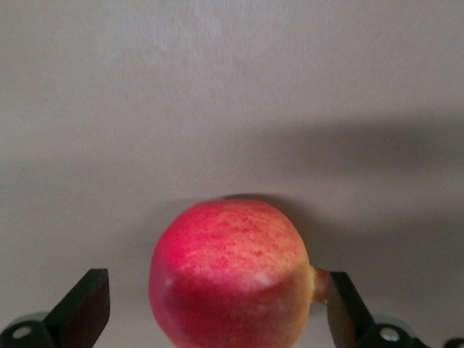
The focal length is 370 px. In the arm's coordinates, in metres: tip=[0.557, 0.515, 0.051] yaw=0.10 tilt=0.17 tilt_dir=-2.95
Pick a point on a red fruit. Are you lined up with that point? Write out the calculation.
Red fruit: pixel (229, 283)
Going straight down, the gripper lands at: (221, 280)
Error right in the picture ≈ 0.005 m
Error up in the picture ≈ 0.003 m
Picture right, in the arm's axes = (cos(yaw), sin(yaw)) = (cos(0.10), sin(0.10)) = (0.995, 0.100)
Picture up, in the arm's axes = (-sin(yaw), cos(yaw)) = (-0.100, 0.995)
Move = error right × picture right + error up × picture up = 0.005 × (0.995, 0.100) + 0.003 × (-0.100, 0.995) = (0.005, 0.003) m
Target = tip + move = (0.557, 0.515) + (0.005, 0.003) = (0.562, 0.518) m
Length of the move = √(0.005² + 0.003²) = 0.006 m
Lined up (within 0.02 m)? 0.006 < 0.02, so yes
